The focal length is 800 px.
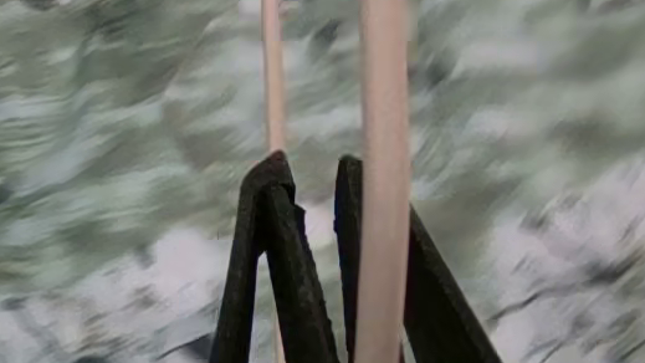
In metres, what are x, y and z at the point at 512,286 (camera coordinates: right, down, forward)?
(0.071, 0.040, 0.306)

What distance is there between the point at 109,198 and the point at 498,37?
0.184 m

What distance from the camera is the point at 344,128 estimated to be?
35.3 centimetres

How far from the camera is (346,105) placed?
0.356 metres

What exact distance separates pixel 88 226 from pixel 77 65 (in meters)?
0.094

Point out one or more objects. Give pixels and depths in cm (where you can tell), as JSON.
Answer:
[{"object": "cream hanger", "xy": [383, 13]}, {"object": "shirt", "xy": [60, 137], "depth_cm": 37.7}]

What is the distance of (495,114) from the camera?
33.4cm

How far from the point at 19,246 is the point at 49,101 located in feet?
0.264

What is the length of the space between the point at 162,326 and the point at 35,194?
0.097 meters

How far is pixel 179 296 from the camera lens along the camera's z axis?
1.087 feet

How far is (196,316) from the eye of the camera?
0.327 metres

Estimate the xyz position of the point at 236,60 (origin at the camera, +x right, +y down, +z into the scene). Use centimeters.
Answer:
(-4.1, -5.7, 37.1)

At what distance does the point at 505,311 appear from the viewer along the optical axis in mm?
303

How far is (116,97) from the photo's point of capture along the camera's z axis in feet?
1.214

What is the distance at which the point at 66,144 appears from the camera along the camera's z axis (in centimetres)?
37.2
